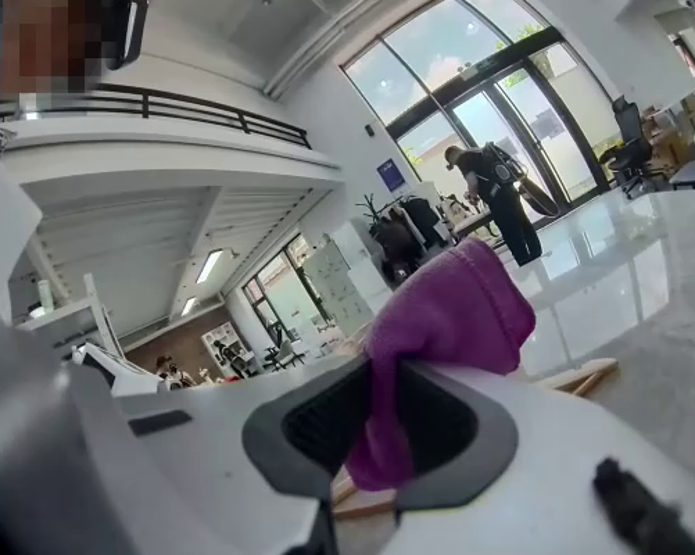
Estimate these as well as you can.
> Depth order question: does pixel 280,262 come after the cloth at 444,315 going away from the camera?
Yes
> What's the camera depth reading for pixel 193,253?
It's 9.3 ft away.
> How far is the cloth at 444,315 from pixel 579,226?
~10.8 ft
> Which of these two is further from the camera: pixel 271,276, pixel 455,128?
pixel 271,276
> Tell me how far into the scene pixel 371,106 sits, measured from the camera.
That's 9.5 ft.
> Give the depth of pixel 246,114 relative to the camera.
I'd estimate 7.8 ft.
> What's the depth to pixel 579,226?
Approximately 5.3 ft.
